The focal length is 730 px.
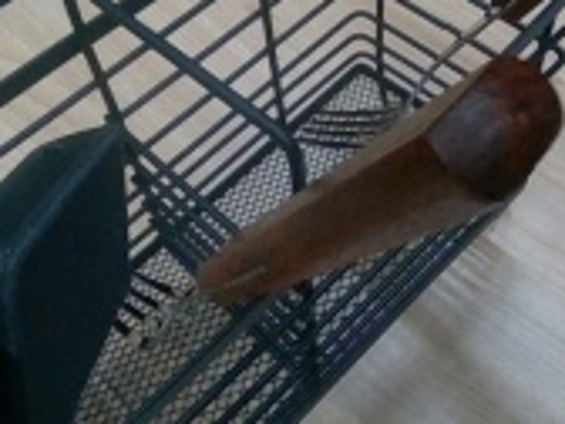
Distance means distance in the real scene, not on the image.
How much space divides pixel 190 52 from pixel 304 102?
0.07m

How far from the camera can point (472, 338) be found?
25.9cm

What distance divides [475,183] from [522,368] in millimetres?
203

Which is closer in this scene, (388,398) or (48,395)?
(48,395)

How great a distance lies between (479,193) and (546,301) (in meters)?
0.21

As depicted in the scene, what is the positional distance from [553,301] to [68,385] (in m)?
0.22

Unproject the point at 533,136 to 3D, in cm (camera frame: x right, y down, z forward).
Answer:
(2.3, -0.7, 6.7)

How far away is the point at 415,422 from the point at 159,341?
9.3 centimetres

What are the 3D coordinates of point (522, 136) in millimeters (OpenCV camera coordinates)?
(22, -7, 67)

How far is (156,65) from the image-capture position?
0.35 metres

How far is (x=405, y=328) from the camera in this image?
26.3 cm

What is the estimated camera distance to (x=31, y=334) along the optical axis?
0.240 feet

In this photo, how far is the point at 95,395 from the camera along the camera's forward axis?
0.856ft

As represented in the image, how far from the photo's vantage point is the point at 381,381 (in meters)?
0.26

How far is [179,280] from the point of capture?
0.28 m

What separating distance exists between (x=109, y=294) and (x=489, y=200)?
0.05m

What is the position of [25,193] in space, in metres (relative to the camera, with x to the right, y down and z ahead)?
(-0.028, -0.002, 0.081)

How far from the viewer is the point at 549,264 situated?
10.65 inches

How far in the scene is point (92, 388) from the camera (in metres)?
0.26
